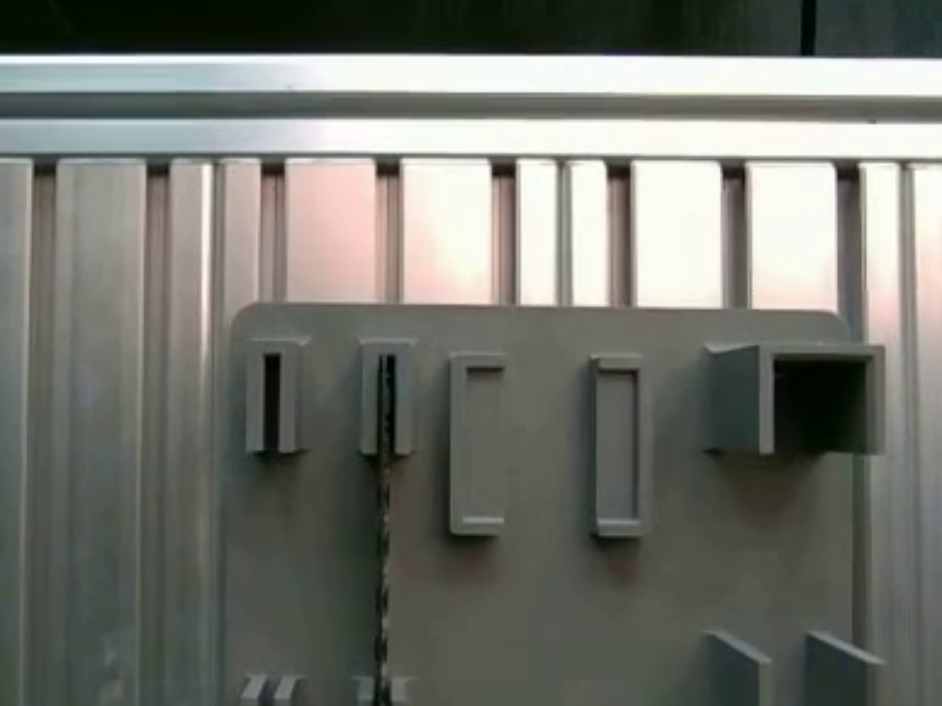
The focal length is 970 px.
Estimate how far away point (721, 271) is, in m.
0.329
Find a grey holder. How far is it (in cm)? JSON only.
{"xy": [816, 405], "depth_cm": 31.5}
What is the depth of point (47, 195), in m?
0.336
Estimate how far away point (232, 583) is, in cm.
32.1
